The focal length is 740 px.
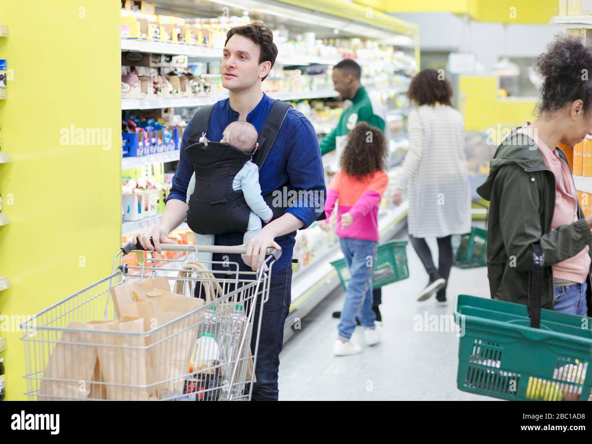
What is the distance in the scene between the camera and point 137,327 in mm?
1963

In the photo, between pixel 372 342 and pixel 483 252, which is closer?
pixel 372 342

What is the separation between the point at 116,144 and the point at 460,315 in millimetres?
2116

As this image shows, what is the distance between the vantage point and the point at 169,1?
5010 mm

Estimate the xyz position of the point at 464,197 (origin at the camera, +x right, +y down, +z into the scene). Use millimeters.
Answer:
(1413, -203, 6203)

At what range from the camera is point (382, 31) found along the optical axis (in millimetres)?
9325

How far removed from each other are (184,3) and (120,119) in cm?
188

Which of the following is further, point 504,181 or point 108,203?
point 108,203

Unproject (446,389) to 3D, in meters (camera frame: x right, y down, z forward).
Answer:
(0.88, 0.98, 4.35)

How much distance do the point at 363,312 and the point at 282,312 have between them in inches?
105

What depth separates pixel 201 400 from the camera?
2.11 meters

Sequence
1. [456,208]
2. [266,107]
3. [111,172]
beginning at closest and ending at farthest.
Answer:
[266,107] → [111,172] → [456,208]

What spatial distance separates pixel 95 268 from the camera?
3.62 meters

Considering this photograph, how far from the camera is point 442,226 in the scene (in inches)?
240

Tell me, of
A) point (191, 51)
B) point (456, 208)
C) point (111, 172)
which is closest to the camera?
point (111, 172)

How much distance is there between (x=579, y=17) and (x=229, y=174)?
199 cm

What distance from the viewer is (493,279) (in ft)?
8.52

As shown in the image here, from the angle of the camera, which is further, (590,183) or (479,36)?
(479,36)

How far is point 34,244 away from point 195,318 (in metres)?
1.90

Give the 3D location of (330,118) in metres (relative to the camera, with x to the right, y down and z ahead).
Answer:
(0.35, -1.06, 7.60)

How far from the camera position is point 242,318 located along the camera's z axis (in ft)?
7.54

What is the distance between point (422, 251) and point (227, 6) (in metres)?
2.59

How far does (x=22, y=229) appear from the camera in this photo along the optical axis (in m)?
3.69
